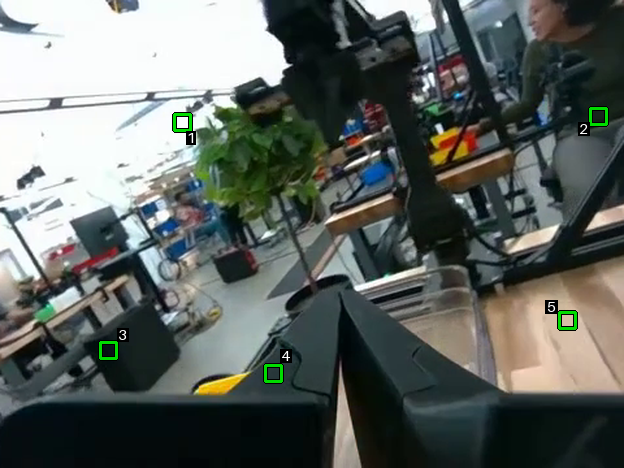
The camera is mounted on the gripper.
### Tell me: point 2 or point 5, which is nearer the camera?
point 5

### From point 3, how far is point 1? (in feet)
10.7

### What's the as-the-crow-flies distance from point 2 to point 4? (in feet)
6.2

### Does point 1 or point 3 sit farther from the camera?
point 1

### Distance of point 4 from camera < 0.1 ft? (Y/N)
N

